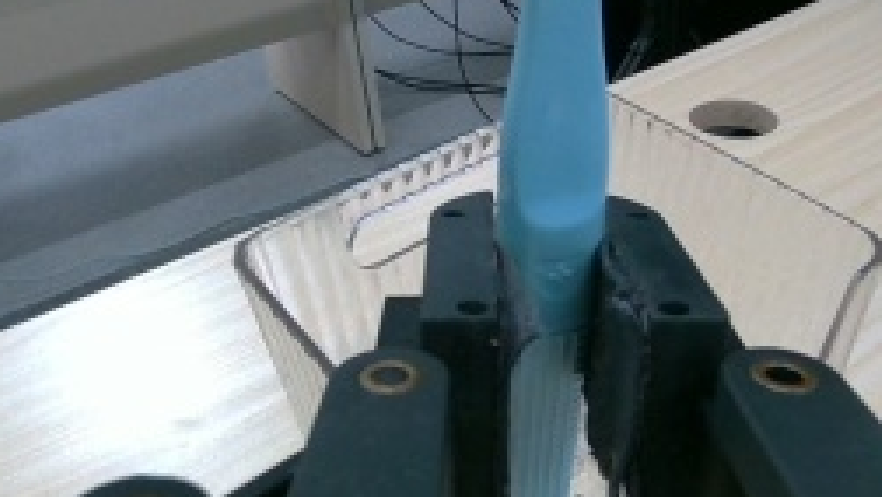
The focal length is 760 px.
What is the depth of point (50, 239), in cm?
177.3
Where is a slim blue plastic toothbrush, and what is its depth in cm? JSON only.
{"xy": [554, 148], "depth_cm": 8.4}
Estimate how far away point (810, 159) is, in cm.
39.0
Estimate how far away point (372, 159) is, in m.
1.933
